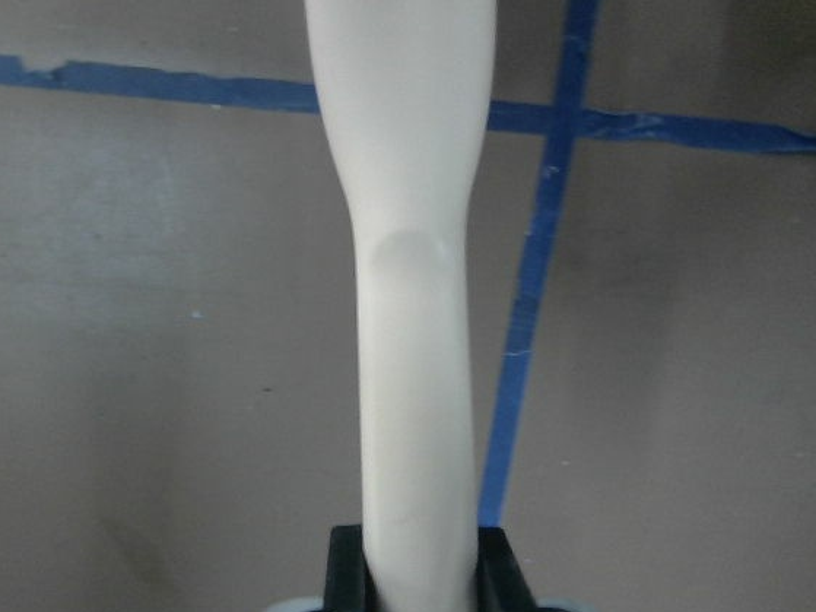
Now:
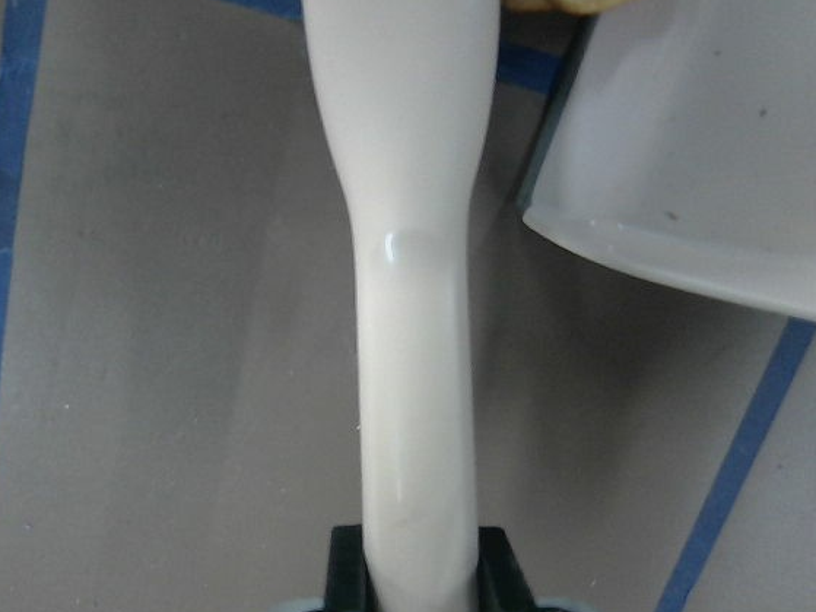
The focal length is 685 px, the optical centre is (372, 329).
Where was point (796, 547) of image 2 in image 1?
out of view
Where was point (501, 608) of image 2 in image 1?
on the gripper
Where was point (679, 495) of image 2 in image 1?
out of view
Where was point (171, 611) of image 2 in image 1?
out of view
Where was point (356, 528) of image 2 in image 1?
on the gripper
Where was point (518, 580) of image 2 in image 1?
on the gripper
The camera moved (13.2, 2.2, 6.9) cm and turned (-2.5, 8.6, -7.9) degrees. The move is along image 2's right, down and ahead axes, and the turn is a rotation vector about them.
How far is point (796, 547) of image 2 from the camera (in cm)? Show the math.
Match in image 1: out of view, so can't triangulate
Depth ≈ 24.2 cm
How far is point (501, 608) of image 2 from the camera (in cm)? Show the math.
Match in image 1: it moves with the camera, so can't triangulate
Depth ≈ 12.1 cm
